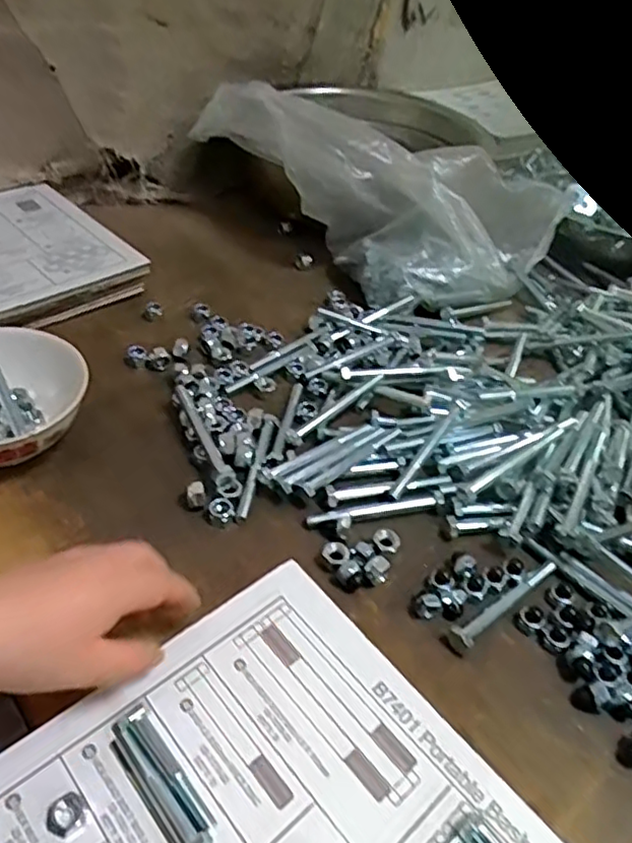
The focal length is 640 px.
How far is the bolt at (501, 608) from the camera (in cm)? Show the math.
Edge pixels: (451, 648), (547, 561)
Real size: about 8.7 cm
Size in the image = sqrt((547 - 451)^2 + (648 - 561)^2) = 130 px
Distance from the camera = focal length * real size / size in the image = 640 * 8.7 / 130 = 42.8 cm
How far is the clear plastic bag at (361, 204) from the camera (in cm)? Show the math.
Edge pixels: (188, 132), (551, 243)
Real size: about 44.4 cm
Size in the image = sqrt((551 - 188)^2 + (243 - 132)^2) = 380 px
Distance from the camera = focal length * real size / size in the image = 640 * 44.4 / 380 = 74.8 cm
